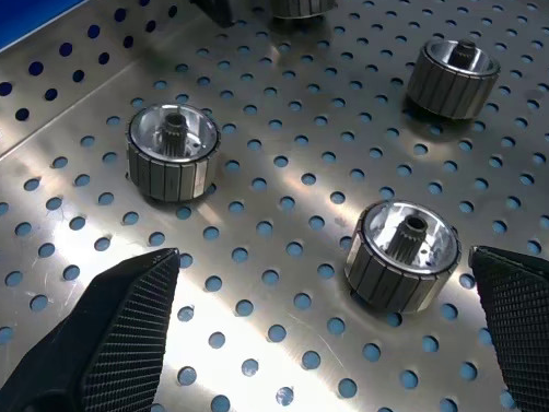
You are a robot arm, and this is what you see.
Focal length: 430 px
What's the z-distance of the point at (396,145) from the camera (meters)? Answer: Close to 0.225 meters.
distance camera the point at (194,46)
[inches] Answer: The point at (194,46) sits about 10.0 inches away.
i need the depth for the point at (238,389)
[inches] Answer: That's 6.2 inches.
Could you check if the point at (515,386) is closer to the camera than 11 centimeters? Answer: Yep
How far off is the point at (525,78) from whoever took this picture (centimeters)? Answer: Depth: 25.7 centimeters.
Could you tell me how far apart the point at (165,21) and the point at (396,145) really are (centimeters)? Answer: Just about 14.9 centimeters.
